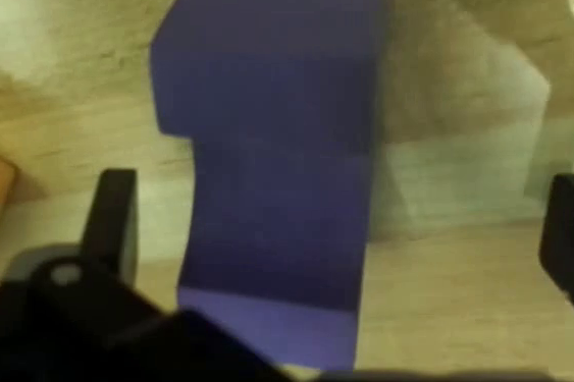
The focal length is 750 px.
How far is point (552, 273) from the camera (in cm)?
15.7
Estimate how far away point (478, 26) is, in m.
0.15
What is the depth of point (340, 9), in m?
0.13
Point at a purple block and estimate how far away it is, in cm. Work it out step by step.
Pixel: (271, 273)
Edge pixels: (189, 244), (362, 263)
Size in the image = sqrt((362 - 189)**2 + (263 - 244)**2) = 174 px
Physical size ~ 3.4 cm
Depth = focal length * physical size / size in the image = 750 * 3.4 / 174 = 14.7 cm
